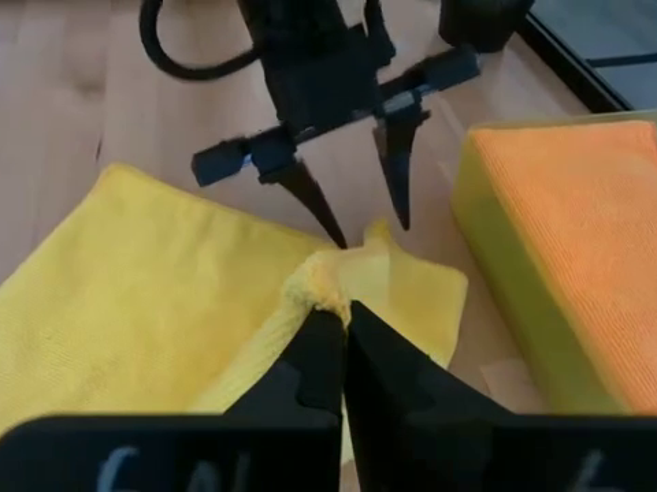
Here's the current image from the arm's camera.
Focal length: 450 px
1. From where this photo was taken, how far away is the yellow towel located at (127, 287)? Measure in inches.
12 in
2. Depth check: which is nearer the camera, point (11, 86) or point (167, 239)?
point (167, 239)
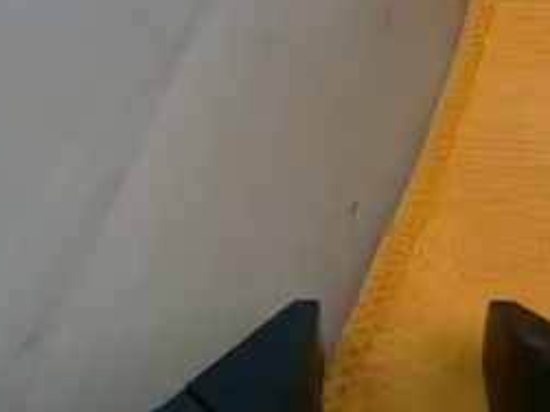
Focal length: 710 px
3. From where this photo was taken, how far away is point (544, 132)? Measure in inches.
5 in
4. Depth check: which is nearer the camera, point (1, 126) or point (463, 25)?
point (1, 126)
